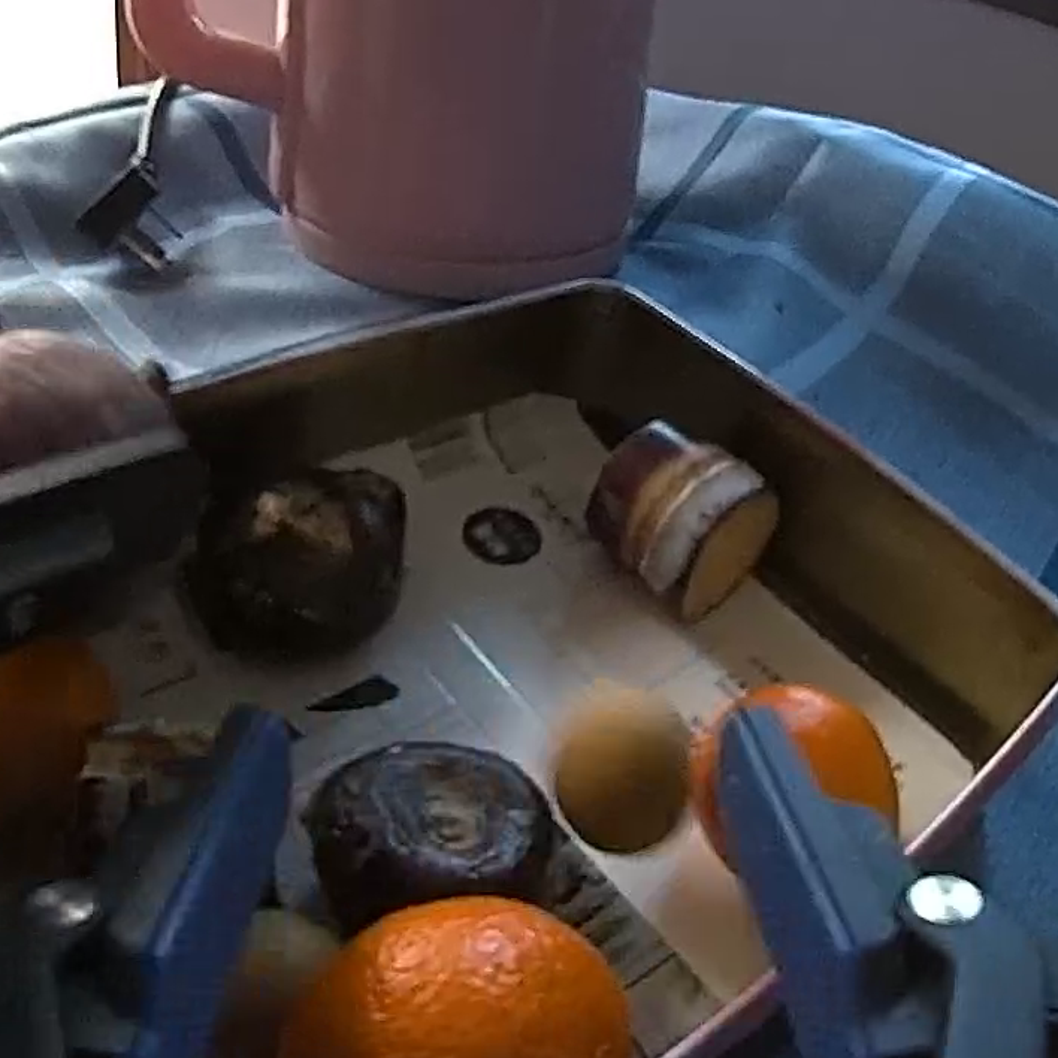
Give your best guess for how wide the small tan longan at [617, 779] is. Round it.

2 cm

